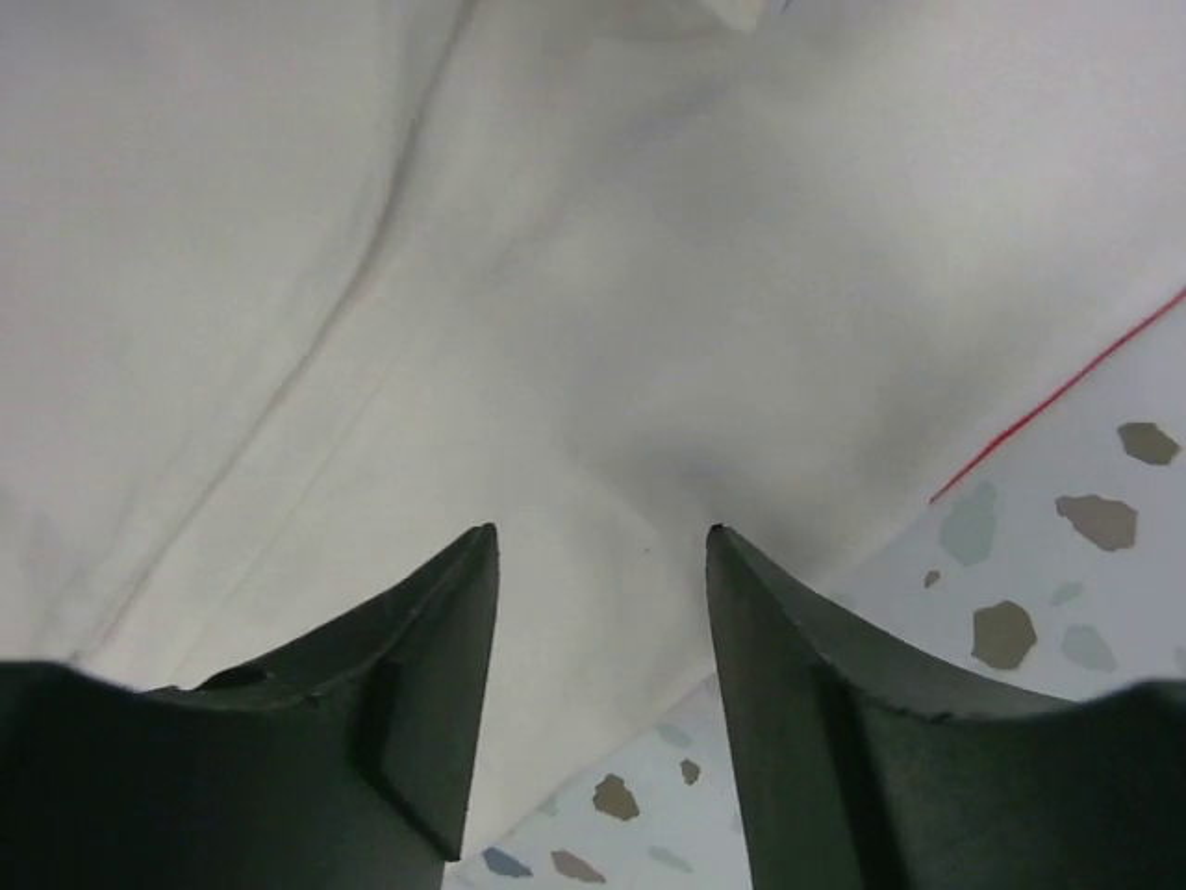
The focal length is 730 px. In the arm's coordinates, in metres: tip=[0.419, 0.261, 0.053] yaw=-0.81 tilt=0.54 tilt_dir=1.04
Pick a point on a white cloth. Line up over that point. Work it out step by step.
White cloth: at (681, 282)
Where the gripper would land: (629, 470)
Offset right in the picture ≈ 0.012 m
Offset up in the picture ≈ 0.048 m
Picture right, in the arm's axes = (cos(yaw), sin(yaw)) = (cos(-0.81), sin(-0.81)) = (0.689, -0.724)
Picture up, in the arm's axes = (-sin(yaw), cos(yaw)) = (0.724, 0.689)
Move = offset right × picture right + offset up × picture up = 0.012 × (0.689, -0.724) + 0.048 × (0.724, 0.689) = (0.043, 0.024) m
New position = tip + move = (0.419, 0.261) + (0.043, 0.024) = (0.462, 0.285) m
Length of the move = √(0.043² + 0.024²) = 0.049 m
Already lined up (within 0.02 m)? 0.049 ≥ 0.02, so no
